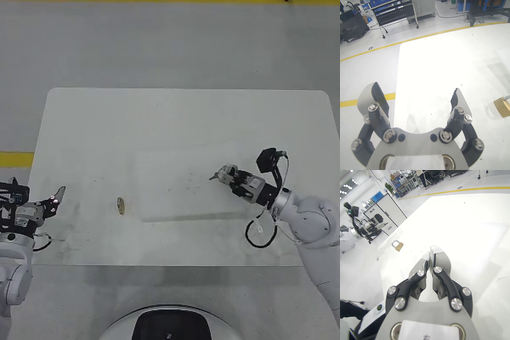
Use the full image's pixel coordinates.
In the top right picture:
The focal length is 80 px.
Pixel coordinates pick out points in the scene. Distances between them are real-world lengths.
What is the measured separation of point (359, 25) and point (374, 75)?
3.54 metres

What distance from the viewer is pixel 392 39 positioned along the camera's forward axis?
2.23 m

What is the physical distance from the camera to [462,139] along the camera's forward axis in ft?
0.58

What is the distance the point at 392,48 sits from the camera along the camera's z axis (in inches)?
77.90

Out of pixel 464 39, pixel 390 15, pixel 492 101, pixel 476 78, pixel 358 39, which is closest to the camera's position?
pixel 492 101

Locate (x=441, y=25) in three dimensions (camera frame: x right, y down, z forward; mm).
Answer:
(458, -1660, 2114)

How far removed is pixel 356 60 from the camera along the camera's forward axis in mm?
2026

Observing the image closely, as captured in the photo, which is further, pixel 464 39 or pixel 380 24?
pixel 380 24

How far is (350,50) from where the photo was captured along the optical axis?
2.52 metres

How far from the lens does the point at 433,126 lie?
206 mm

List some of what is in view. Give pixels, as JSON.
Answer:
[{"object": "padlock", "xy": [504, 107]}]

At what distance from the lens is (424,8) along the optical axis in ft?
7.91

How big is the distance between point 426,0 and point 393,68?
254.9 cm

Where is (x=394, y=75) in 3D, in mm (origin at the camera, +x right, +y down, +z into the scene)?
(-581, -177, 1430)

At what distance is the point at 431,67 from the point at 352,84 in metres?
2.01

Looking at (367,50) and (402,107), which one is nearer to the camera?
(402,107)

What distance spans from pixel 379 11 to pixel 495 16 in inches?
126.07

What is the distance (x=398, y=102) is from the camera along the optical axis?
0.831ft
